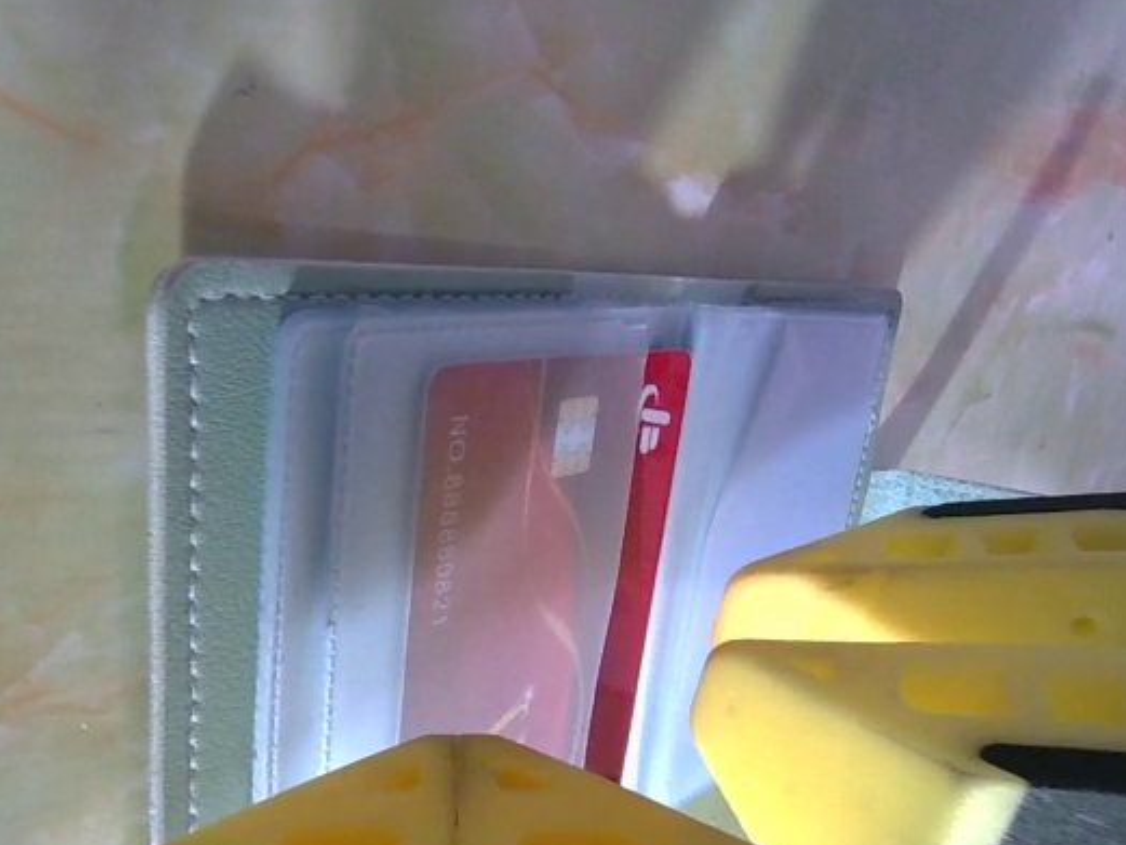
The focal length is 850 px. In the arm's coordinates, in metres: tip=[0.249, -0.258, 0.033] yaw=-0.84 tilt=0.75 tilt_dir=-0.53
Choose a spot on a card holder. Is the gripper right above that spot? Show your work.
Card holder: at (206, 550)
Spot straight below the gripper: (389, 680)
Offset right in the picture ~ -0.020 m
Offset up in the picture ~ 0.021 m
Picture right, in the arm's axes = (cos(yaw), sin(yaw)) = (cos(-0.84), sin(-0.84)) = (0.667, -0.745)
Picture up, in the arm's axes = (-sin(yaw), cos(yaw)) = (0.745, 0.667)
Move = offset right * picture right + offset up * picture up = -0.020 * (0.667, -0.745) + 0.021 * (0.745, 0.667) = (0.002, 0.029) m
Goal = tip + move = (0.249, -0.258) + (0.002, 0.029) = (0.251, -0.229) m
Distance to move = sqrt(0.002**2 + 0.029**2) = 0.029 m
Lined up (within 0.02 m)? 0.029 >= 0.02, so no
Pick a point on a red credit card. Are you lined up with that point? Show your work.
Red credit card: at (515, 560)
Spot straight below the gripper: (389, 680)
Offset right in the picture ~ 0.022 m
Offset up in the picture ~ 0.010 m
Picture right, in the arm's axes = (cos(yaw), sin(yaw)) = (cos(-0.84), sin(-0.84)) = (0.667, -0.745)
Picture up, in the arm's axes = (-sin(yaw), cos(yaw)) = (0.745, 0.667)
Move = offset right * picture right + offset up * picture up = 0.022 * (0.667, -0.745) + 0.010 * (0.745, 0.667) = (0.022, -0.010) m
Goal = tip + move = (0.249, -0.258) + (0.022, -0.010) = (0.271, -0.268) m
Distance to move = sqrt(0.022**2 + (-0.010)**2) = 0.024 m
Lined up (within 0.02 m)? 0.024 >= 0.02, so no
